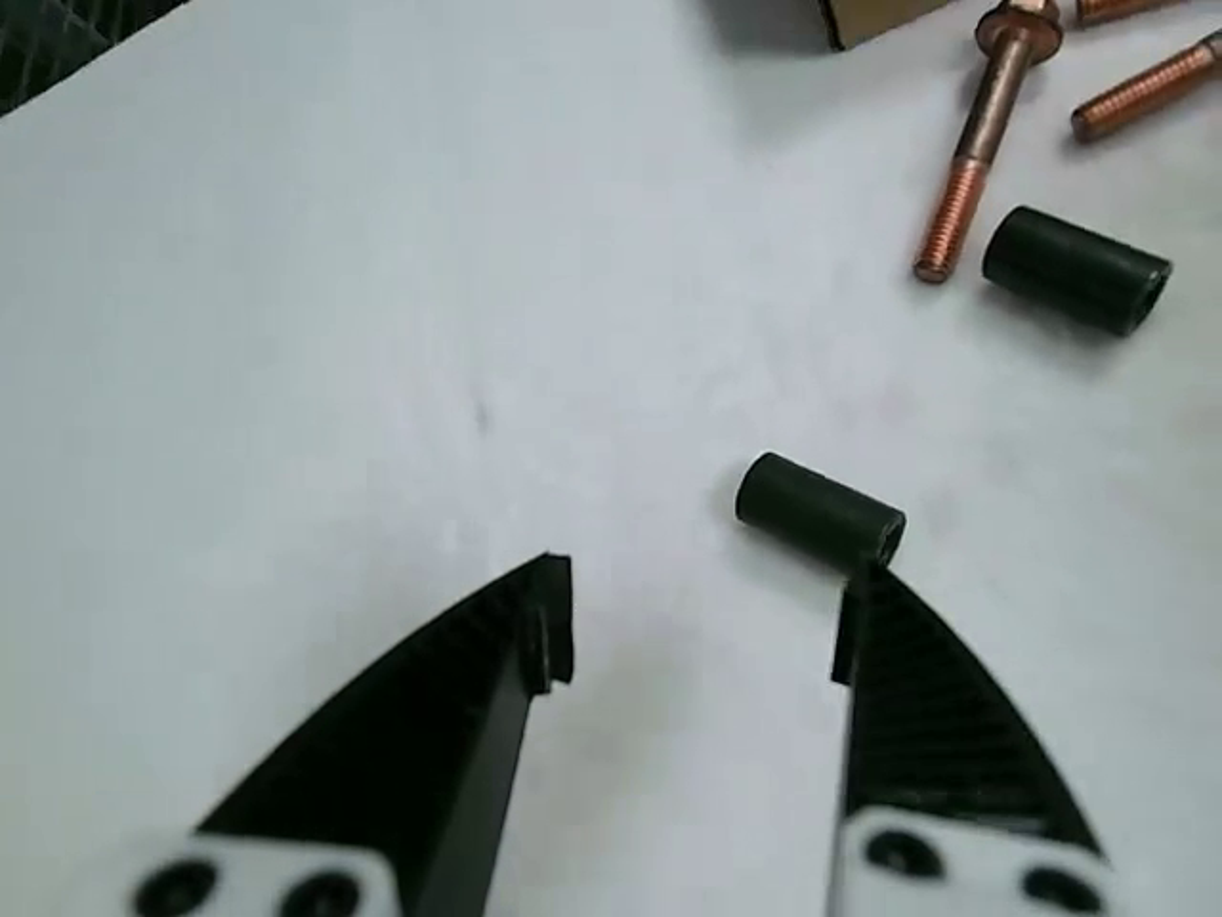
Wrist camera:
How big is the loose sleeve along its longest side?
A) 7.2 cm B) 3.5 cm
-> B)
In this image, is the loose sleeve narrower than 4 cm?
A) No B) Yes
-> B)
Tell me the distance from the viewpoint to the bolt.
A) 10.8 cm B) 39.8 cm C) 20.7 cm
-> C)
Estimate the camera's range to the loose sleeve.
A) 18.3 cm B) 33.3 cm
-> A)
